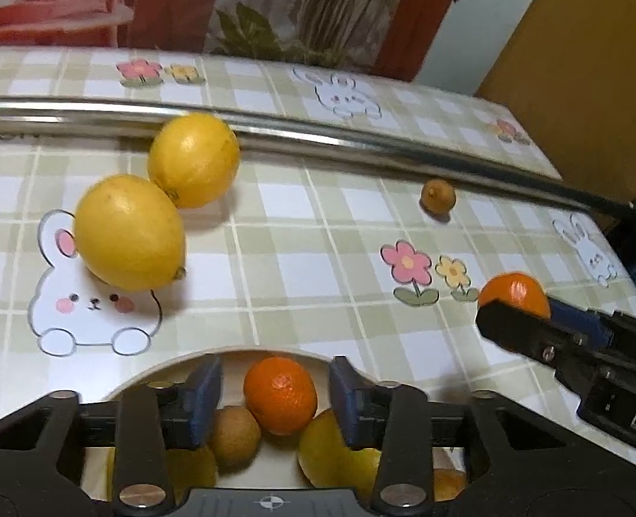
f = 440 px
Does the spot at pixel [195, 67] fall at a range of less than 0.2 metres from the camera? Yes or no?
no
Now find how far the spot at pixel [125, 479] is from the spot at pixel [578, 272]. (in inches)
17.9
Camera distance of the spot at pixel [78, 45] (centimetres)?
49.6
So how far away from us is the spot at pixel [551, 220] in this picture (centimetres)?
44.2
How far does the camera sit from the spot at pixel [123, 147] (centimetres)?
28.5
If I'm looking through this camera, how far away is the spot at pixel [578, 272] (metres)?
0.401
